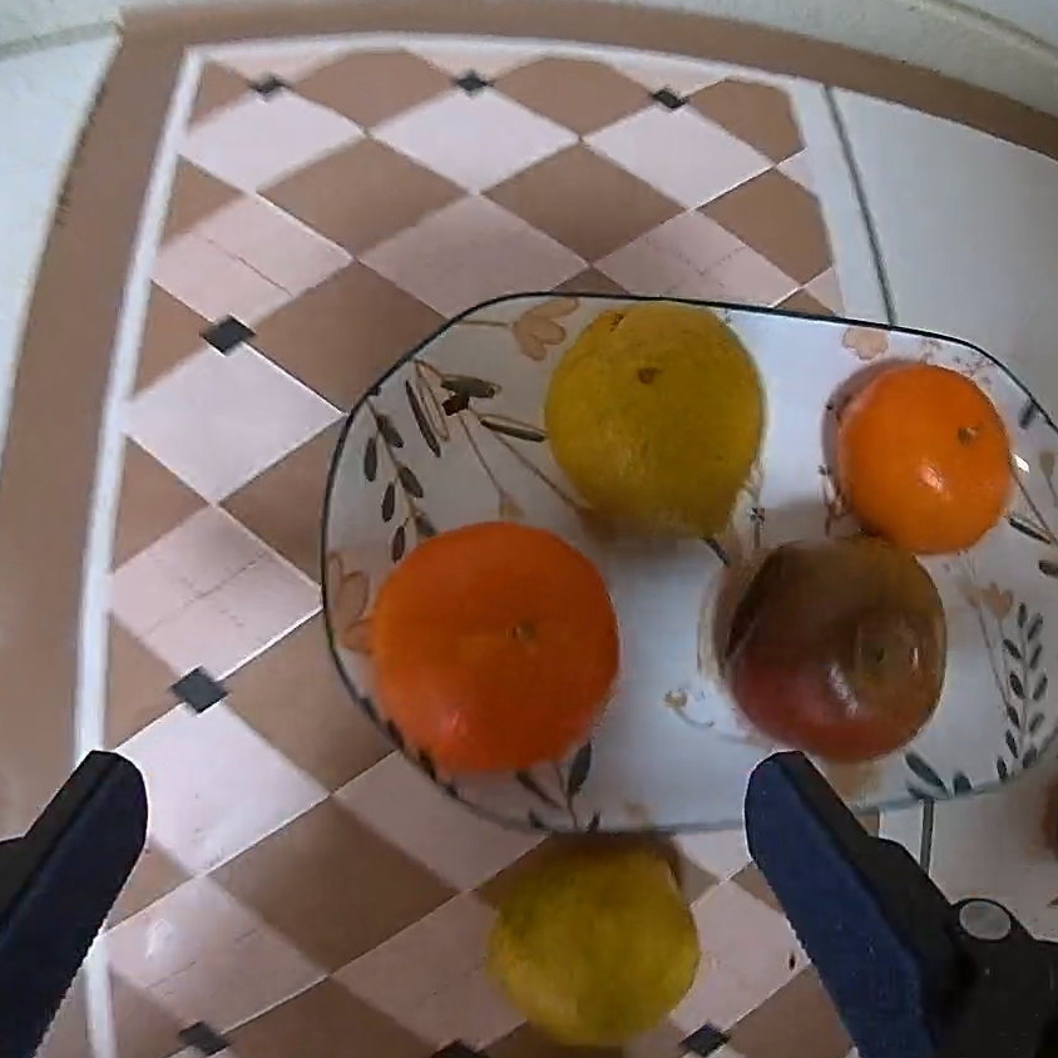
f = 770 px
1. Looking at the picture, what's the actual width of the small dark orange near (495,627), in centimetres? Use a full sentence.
The small dark orange near (495,627) is approximately 5.9 cm in width.
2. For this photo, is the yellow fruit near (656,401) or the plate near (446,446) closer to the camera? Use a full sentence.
Of the two, the yellow fruit near (656,401) and the plate near (446,446), the one nearest the camera is the yellow fruit.
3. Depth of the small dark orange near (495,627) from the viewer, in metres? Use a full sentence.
From the lens, the small dark orange near (495,627) is about 0.173 m away.
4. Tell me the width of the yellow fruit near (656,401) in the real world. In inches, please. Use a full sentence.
To grasp the yellow fruit near (656,401), the gripper must open about 2.2 in.
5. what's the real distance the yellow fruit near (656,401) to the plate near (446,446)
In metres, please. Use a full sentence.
The plate near (446,446) lies at a distance from the yellow fruit near (656,401) of about 0.073 m.
